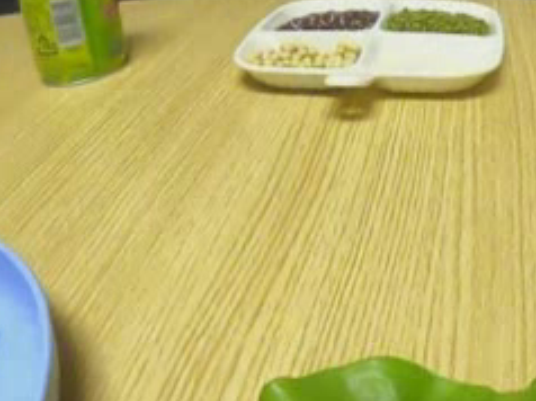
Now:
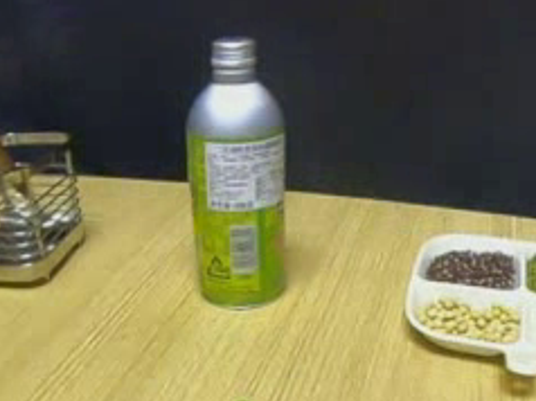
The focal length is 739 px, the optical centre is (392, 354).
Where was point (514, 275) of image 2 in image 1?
[372, 23]
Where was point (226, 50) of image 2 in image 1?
out of view
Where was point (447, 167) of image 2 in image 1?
out of view
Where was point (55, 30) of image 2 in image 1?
out of view
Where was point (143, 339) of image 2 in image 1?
out of view
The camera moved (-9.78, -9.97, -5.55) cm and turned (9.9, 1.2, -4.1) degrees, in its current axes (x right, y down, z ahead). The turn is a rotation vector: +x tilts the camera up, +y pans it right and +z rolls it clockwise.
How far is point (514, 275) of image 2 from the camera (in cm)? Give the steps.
In image 1: (372, 23)
Lens distortion: too large to triangulate
Estimated depth ≈ 54.2 cm
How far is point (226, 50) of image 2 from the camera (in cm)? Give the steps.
In image 1: out of view, so can't triangulate
Estimated depth ≈ 40.6 cm
